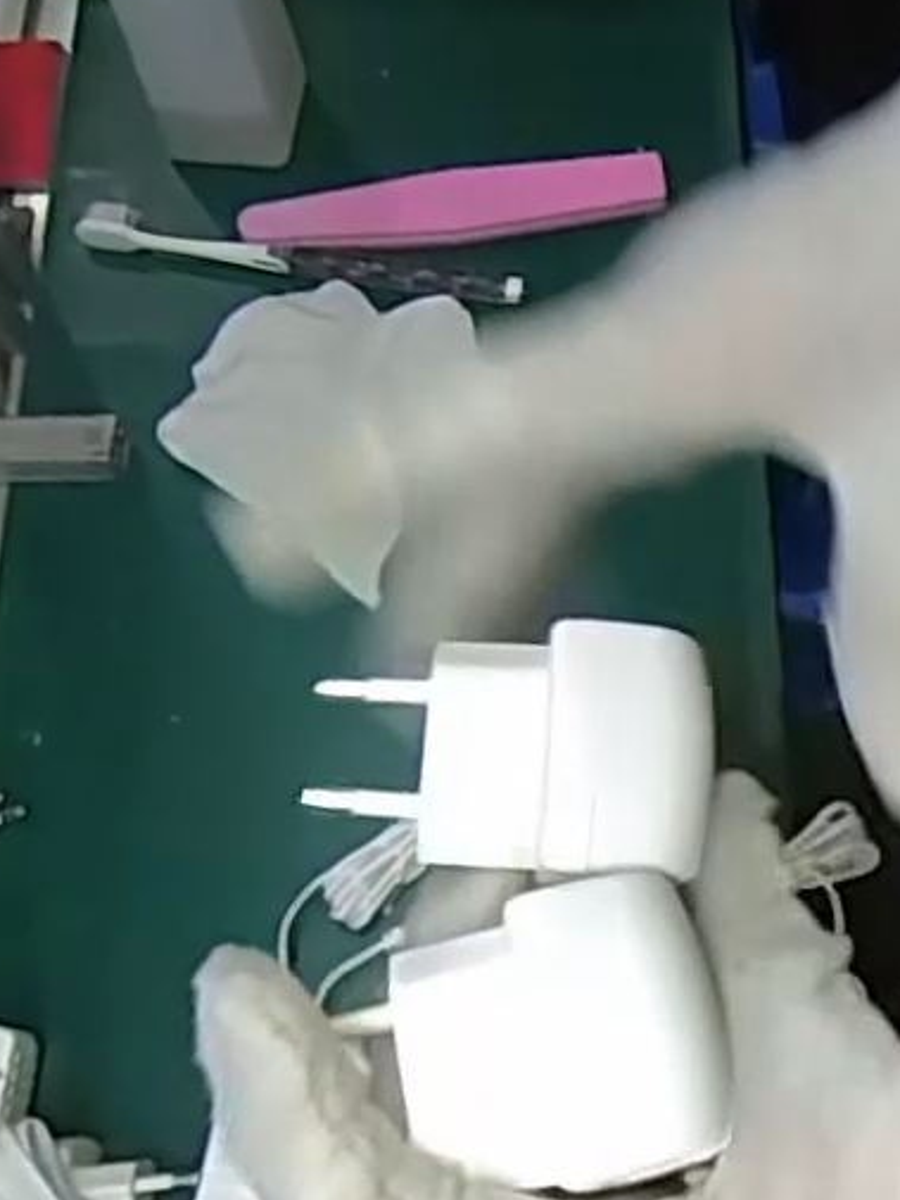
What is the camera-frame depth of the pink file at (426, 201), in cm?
59.4
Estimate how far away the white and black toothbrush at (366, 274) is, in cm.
58.1
